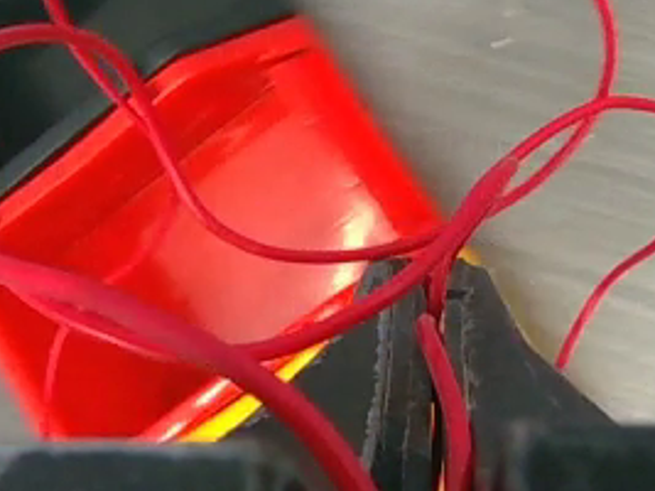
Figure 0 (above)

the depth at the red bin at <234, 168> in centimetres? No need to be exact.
46 centimeters.
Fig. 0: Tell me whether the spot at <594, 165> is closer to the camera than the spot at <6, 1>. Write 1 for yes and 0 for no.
1
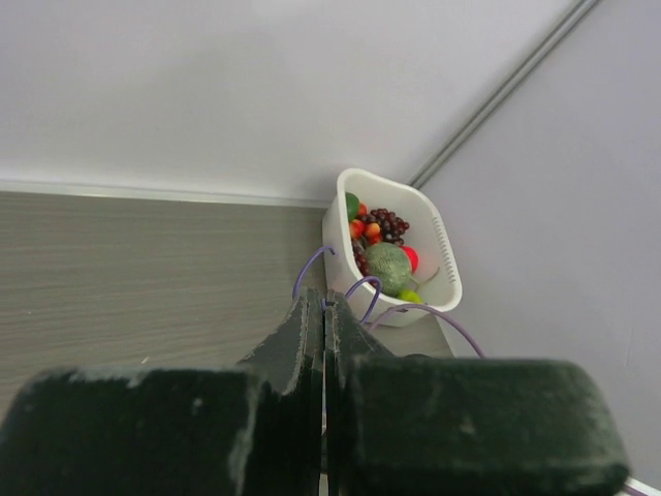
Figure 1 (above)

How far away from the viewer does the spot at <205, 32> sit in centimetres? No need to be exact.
60 centimeters.
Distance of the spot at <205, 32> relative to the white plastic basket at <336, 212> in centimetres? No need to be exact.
41 centimeters.
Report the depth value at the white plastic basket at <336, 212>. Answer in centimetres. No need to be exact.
86 centimeters.
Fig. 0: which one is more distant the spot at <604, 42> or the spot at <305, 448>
The spot at <604, 42>.
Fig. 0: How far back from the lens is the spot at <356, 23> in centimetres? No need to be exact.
44 centimeters.
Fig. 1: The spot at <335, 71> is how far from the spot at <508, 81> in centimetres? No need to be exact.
41 centimeters.
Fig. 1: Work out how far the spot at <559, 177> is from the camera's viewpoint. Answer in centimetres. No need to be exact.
81 centimeters.
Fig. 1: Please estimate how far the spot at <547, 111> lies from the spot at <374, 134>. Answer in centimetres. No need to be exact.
36 centimeters.
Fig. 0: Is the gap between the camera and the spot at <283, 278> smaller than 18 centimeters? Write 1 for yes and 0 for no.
0
